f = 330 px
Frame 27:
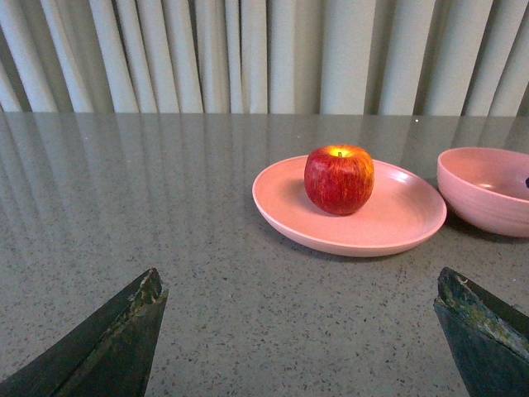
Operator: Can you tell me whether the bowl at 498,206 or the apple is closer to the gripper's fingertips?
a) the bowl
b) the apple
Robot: b
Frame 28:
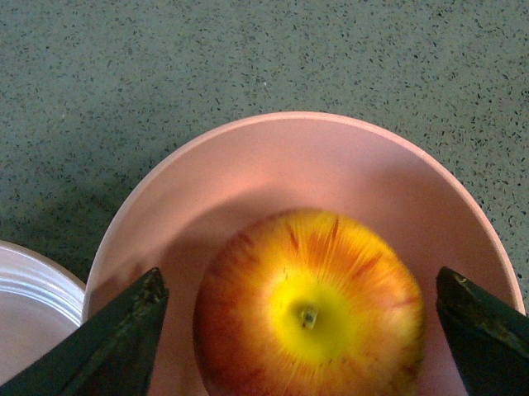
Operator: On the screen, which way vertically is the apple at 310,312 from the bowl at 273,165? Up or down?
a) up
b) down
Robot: b
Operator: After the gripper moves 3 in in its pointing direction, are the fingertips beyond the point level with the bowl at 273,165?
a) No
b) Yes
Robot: b
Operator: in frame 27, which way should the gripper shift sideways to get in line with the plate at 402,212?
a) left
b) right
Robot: b
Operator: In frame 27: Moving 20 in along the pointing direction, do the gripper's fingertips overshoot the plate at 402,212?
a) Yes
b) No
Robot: a
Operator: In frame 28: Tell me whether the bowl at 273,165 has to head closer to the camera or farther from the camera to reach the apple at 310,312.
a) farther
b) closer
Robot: b
